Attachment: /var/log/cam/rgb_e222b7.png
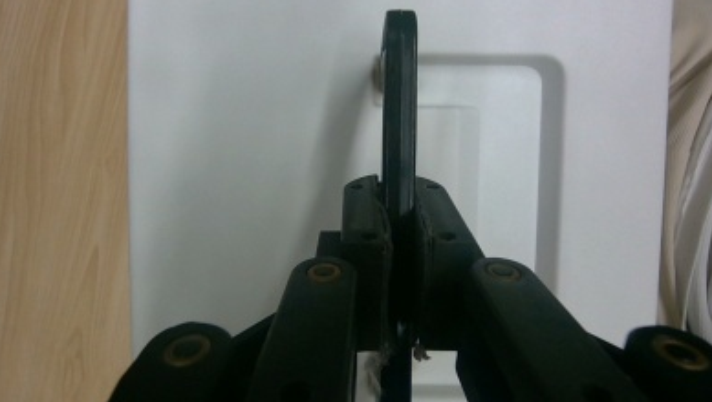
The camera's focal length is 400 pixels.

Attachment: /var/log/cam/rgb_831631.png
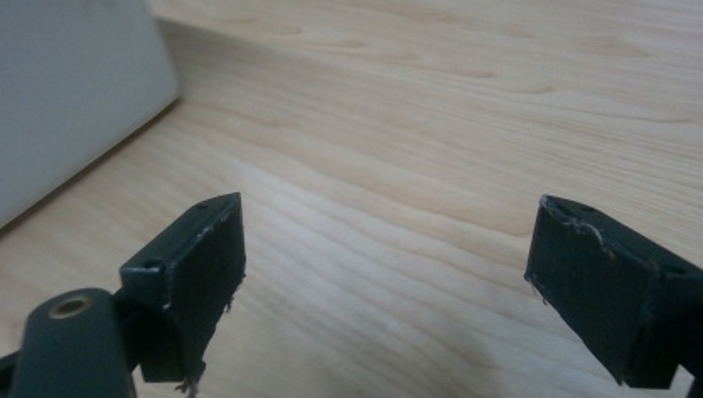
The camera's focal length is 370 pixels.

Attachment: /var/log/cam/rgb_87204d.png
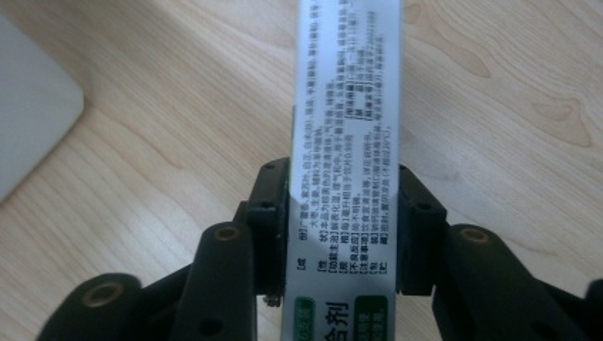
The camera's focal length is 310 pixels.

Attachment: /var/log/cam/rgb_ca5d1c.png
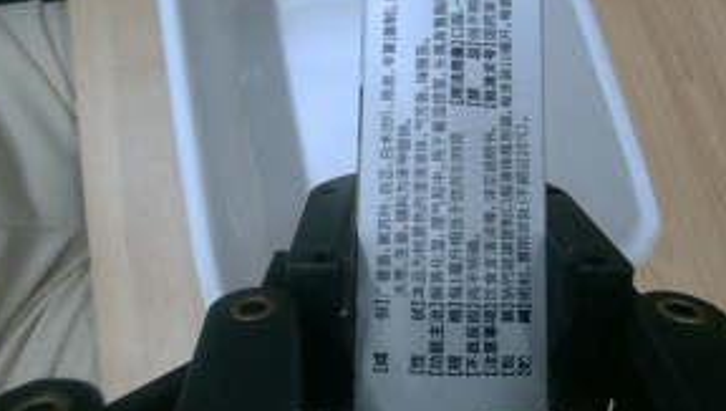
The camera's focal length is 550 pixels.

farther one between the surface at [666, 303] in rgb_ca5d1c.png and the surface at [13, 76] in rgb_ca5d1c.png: the surface at [13, 76] in rgb_ca5d1c.png
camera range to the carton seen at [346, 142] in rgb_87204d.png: 84 mm
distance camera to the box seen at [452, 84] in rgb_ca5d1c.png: 89 mm
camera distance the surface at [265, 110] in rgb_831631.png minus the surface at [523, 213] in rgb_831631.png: 49 mm
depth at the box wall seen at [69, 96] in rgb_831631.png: 150 mm
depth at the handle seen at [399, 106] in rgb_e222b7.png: 91 mm
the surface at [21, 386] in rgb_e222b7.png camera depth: 340 mm
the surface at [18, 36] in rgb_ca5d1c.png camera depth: 400 mm
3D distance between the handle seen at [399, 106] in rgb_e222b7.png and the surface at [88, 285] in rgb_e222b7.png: 359 mm
